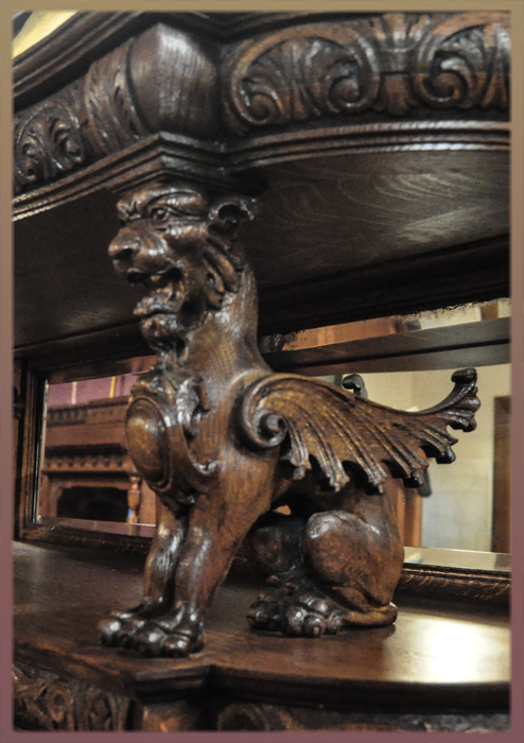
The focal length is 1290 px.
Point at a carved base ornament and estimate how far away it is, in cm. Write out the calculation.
Position in the image: (252, 444)
Edges: (160, 186), (322, 632)
Size in pixels = √((322 − 160)² + (632 − 186)²) = 475 px
Physical size ≈ 34.0 cm
Depth = focal length × physical size / size in pixels = 1290 × 34.0 / 475 = 92.3 cm
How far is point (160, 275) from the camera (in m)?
0.907
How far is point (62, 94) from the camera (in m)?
0.934
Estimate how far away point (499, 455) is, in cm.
126.2
